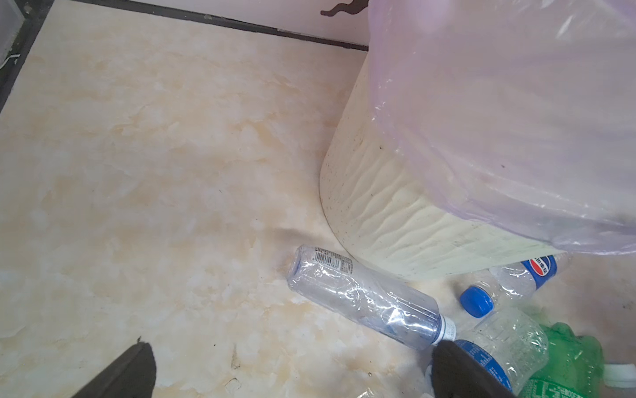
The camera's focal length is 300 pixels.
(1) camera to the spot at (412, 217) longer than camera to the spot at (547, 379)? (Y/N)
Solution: N
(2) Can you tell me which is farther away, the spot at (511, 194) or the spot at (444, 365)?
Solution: The spot at (511, 194)
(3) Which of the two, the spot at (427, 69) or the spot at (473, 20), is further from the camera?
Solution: The spot at (427, 69)
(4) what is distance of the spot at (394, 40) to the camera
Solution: 17.1 cm
